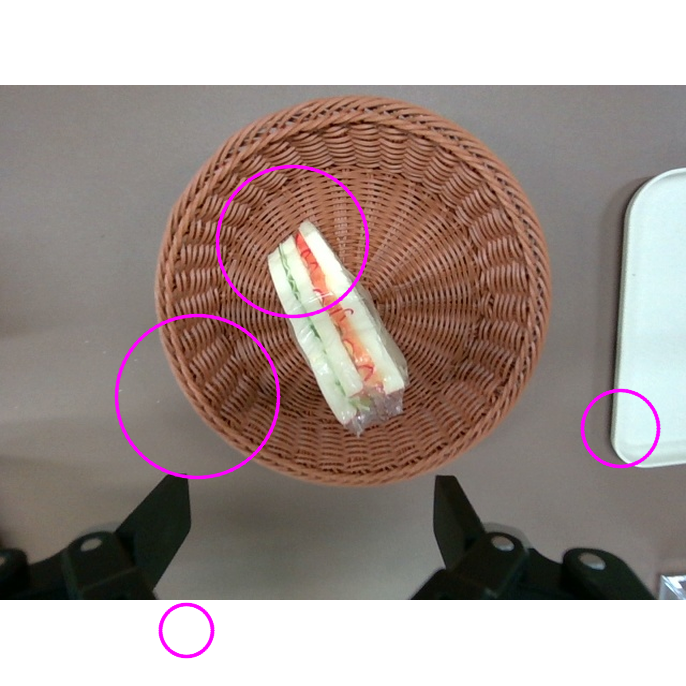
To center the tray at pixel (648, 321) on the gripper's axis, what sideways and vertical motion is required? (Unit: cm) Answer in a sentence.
Centering the claw on the tray at pixel (648, 321) means moving it 28.0 centimetres to the right and 4.2 centimetres up.
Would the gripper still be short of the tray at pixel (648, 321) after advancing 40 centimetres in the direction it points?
Nope
